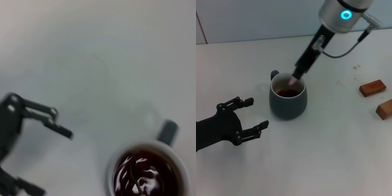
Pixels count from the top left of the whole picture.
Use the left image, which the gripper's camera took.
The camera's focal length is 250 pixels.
Judging by eye, pixel [67, 152] is 34.5 cm from the camera.
The photo places pixel [41, 110] at a depth of 25.3 cm.
From where the picture was taken, pixel [113, 58] is about 39.4 cm away.
The range from the camera to pixel [178, 46] is 39.4 cm.
The distance from the camera to pixel [90, 62] comes out to 39.5 cm.
Pixel [178, 46] lies at a distance from pixel [1, 59] of about 28.7 cm.
